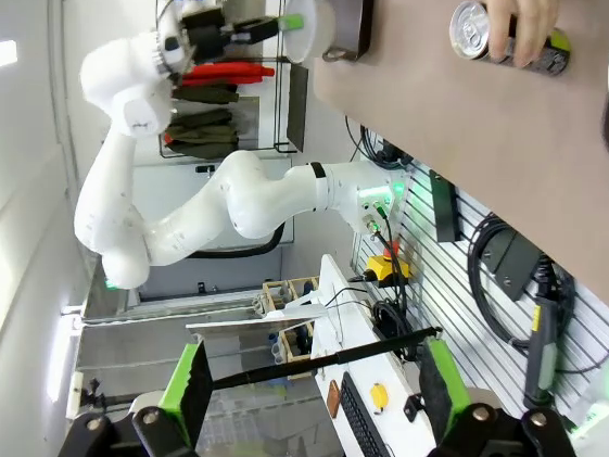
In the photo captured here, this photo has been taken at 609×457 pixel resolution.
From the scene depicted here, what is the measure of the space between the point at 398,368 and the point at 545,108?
0.734 metres

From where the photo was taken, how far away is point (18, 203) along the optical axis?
2.614 meters

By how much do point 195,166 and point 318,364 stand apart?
4288mm

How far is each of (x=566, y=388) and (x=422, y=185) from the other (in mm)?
509

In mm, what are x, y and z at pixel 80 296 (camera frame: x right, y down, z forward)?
(-2523, 753, 3905)

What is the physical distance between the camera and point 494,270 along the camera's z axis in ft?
1.992

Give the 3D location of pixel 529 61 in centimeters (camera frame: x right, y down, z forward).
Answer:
(18.0, -13.6, 26.2)

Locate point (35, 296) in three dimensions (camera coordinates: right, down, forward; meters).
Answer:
(-2.318, 0.569, 2.801)

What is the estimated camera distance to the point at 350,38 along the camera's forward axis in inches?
27.95

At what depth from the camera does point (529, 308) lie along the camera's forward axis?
548 mm

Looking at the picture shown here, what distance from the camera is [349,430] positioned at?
1255 millimetres

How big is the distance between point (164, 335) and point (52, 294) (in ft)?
4.790

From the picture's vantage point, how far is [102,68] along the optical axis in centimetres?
50.0

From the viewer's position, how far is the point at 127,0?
3286mm

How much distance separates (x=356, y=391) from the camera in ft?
3.781

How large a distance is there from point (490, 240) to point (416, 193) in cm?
26.3

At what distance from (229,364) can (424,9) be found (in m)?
3.933

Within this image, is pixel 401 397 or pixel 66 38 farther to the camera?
pixel 66 38

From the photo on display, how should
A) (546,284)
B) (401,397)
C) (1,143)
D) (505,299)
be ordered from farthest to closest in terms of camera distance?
(1,143)
(401,397)
(505,299)
(546,284)

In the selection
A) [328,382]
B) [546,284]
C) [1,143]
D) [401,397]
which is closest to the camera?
[546,284]

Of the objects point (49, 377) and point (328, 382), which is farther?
point (49, 377)

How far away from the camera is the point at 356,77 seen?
30.20 inches
